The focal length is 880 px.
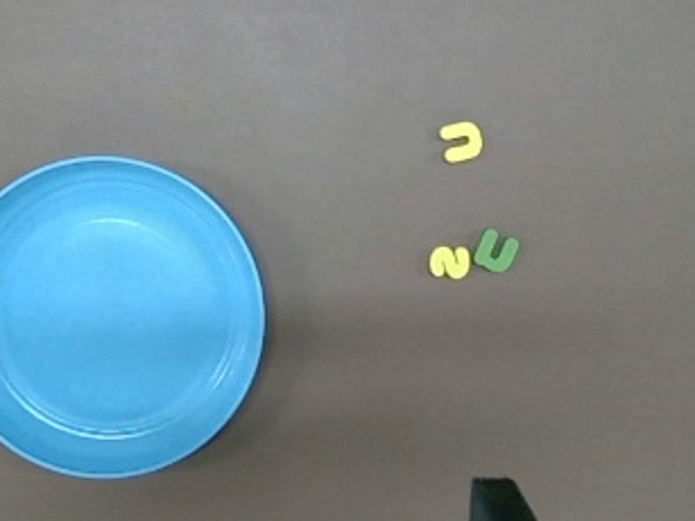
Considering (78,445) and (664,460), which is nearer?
(78,445)

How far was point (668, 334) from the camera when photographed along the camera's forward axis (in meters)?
0.586

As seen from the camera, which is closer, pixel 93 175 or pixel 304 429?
pixel 93 175

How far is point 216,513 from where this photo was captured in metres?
0.578

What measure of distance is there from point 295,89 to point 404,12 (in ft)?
0.277

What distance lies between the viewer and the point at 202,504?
0.576 meters

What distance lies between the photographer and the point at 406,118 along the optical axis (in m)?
0.556

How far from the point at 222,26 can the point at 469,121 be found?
0.550ft

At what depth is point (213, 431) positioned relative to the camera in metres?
0.546

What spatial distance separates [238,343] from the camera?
0.549 m

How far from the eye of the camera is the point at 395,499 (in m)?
0.585

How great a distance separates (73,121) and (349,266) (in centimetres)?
19.8

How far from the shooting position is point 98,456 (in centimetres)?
55.4

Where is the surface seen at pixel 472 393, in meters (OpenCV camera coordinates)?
(0.078, 0.083, 0.581)

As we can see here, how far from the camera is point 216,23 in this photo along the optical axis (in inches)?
21.23

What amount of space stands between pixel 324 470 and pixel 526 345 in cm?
15.1

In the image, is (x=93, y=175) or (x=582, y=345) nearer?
(x=93, y=175)

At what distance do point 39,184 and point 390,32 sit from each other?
9.44 inches

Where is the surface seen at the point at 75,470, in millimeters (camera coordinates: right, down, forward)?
(-169, 129, 548)

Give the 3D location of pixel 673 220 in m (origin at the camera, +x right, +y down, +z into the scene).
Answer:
(0.206, -0.027, 0.577)

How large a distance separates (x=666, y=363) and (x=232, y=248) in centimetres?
28.7
